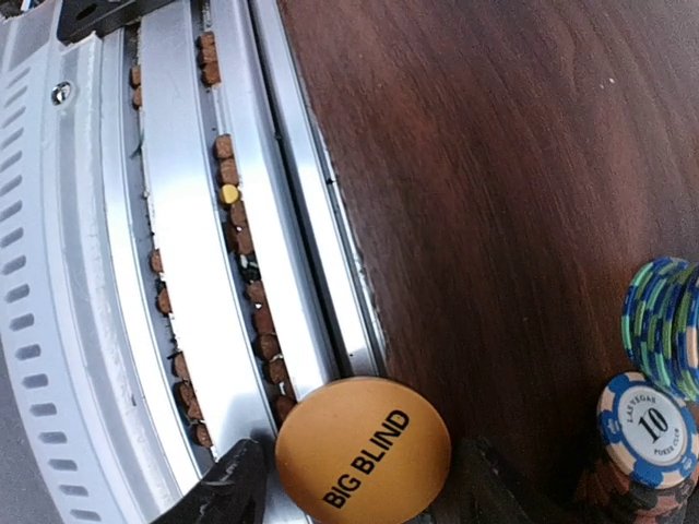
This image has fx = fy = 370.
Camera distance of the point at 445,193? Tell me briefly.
Roughly 100mm.

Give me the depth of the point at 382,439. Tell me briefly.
90mm.

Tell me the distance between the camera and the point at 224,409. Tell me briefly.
I'd estimate 97mm.

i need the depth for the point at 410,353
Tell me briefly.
97mm or so.

